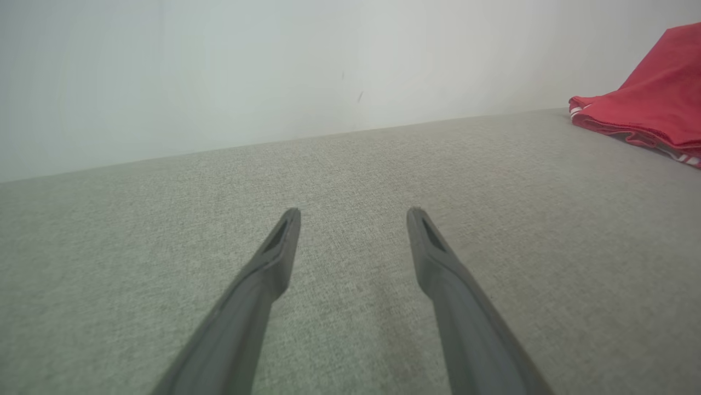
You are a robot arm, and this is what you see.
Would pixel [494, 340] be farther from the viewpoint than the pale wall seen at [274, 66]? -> No.
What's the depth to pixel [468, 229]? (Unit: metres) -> Approx. 0.160 metres.
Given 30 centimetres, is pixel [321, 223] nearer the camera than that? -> Yes.
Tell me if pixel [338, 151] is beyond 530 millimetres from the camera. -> No.
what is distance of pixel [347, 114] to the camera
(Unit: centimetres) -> Approx. 46.9 centimetres.
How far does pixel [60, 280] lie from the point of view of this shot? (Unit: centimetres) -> Approx. 12.3 centimetres.
